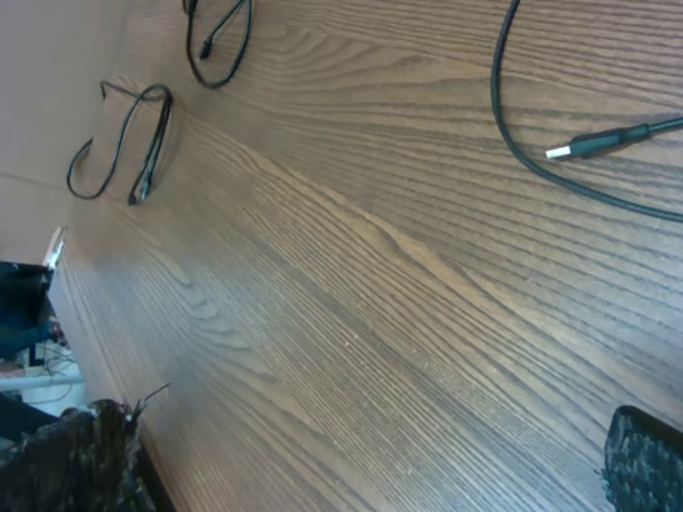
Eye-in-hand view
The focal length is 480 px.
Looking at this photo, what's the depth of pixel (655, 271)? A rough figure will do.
9 in.
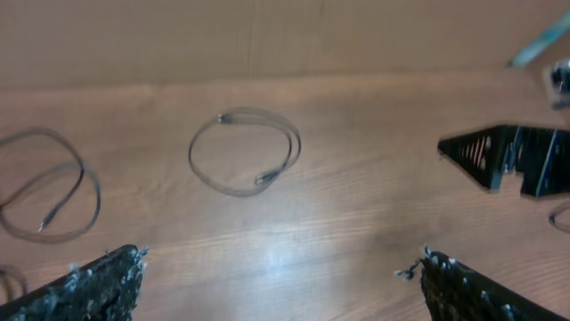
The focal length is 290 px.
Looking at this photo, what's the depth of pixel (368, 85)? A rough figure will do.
31 in.
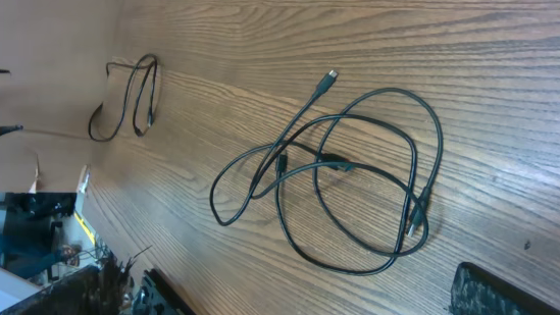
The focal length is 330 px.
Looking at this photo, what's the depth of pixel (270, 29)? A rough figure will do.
18 in.
